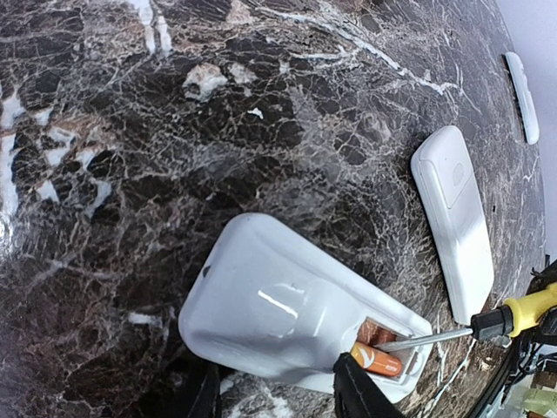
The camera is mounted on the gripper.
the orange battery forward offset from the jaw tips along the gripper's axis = 0.01 m
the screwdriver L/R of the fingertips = right
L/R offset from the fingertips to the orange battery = 0.04 m to the right
